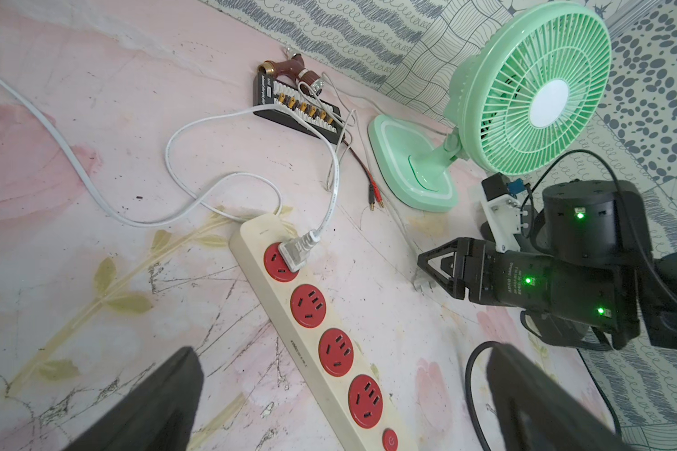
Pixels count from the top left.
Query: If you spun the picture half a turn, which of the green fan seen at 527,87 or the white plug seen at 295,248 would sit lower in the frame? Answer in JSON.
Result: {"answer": "the green fan"}
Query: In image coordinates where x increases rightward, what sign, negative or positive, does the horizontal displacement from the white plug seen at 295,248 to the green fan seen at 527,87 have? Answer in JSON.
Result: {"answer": "positive"}
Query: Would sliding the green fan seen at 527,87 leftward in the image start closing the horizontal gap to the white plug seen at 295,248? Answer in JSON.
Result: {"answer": "yes"}
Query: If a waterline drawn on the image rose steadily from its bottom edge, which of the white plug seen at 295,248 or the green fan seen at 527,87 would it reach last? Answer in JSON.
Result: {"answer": "the green fan"}
